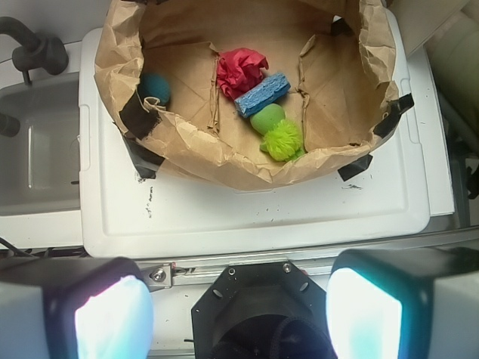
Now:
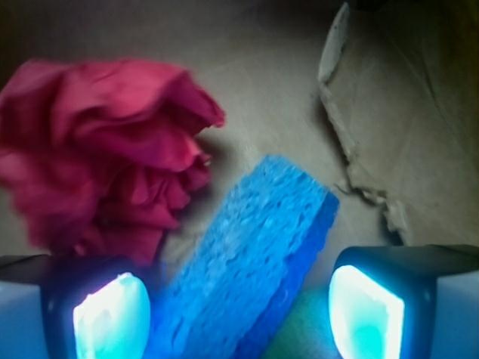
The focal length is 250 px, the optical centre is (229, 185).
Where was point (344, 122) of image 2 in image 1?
[304, 70]
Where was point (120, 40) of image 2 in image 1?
[247, 23]
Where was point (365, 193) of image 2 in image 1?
[301, 92]
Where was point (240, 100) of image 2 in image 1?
[277, 54]
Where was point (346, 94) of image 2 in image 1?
[309, 62]
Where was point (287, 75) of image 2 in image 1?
[295, 51]
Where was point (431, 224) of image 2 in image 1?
[319, 108]
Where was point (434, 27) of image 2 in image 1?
[351, 48]
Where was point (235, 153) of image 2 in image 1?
[270, 71]
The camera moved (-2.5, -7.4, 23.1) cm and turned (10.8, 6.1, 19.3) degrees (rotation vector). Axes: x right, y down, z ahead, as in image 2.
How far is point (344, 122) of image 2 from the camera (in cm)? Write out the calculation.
Match in image 1: (304, 70)
Lens distortion: small
With the camera's turn undone = (304, 70) rotated by (-10.8, -6.1, -19.3) degrees = (241, 112)
Parallax in x = 241 - 344 = -103 px
Pixels from centre = 241 - 229 = 12 px
Depth = (focal length * move right - pixels from centre * move ahead) / parallax = (250 * (-2.5) - 12 * 23.1) / (-103) = (-625 - 277.2) / (-103) = -902.2 / (-103) = 8.8 cm
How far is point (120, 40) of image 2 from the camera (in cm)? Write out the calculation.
Match in image 1: (247, 23)
Lens distortion: too large to triangulate
Depth by eye ~ 9.3 cm
